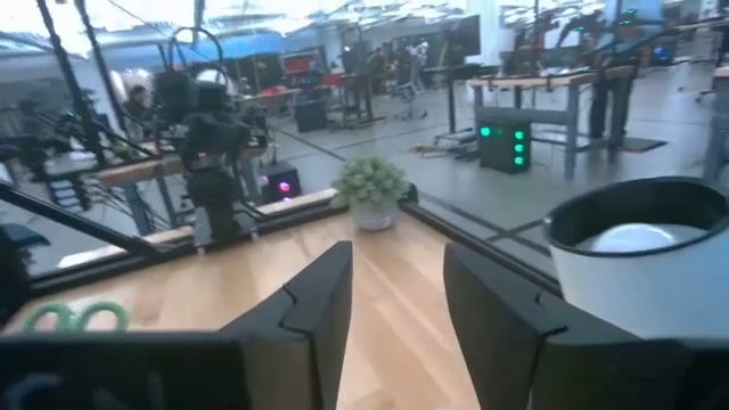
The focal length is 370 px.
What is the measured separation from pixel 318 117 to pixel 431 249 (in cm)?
468.5

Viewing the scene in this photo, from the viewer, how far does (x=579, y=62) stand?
3.13 metres

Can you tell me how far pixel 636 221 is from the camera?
0.28m

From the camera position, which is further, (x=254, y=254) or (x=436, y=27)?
(x=436, y=27)

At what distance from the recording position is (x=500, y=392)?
0.07m

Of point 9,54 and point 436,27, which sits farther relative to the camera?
point 436,27

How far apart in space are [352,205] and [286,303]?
643mm

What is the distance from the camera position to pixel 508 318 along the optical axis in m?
0.07

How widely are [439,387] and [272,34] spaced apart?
5085 millimetres

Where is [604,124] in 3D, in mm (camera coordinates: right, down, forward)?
(2258, -767, 3446)

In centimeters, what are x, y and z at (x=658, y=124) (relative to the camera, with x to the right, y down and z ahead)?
(289.0, -79.9, 357.8)

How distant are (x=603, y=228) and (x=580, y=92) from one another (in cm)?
342.6

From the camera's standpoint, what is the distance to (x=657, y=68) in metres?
4.47

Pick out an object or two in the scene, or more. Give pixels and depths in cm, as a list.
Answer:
- white round cup (644, 268): 21.0 cm
- pot (370, 188): 66.6 cm

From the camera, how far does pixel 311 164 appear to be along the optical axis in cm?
394.3

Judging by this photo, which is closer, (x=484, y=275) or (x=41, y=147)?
(x=484, y=275)

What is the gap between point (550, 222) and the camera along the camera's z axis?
0.28m

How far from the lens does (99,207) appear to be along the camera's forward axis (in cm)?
203.6
